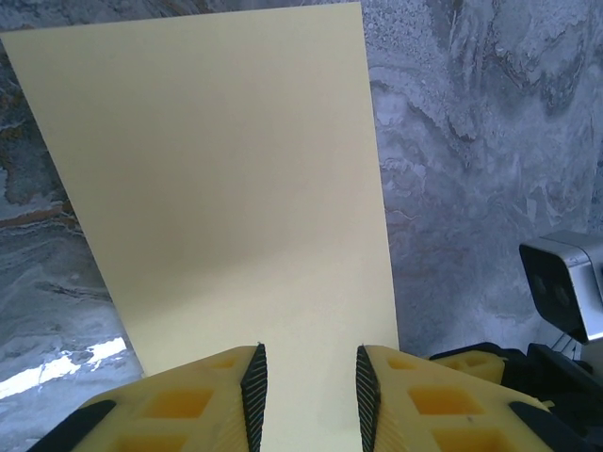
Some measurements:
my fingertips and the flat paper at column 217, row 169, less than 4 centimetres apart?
No.

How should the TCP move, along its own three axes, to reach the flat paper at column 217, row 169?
Left: 3.2 centimetres, up: 3.5 centimetres and forward: 5.2 centimetres.

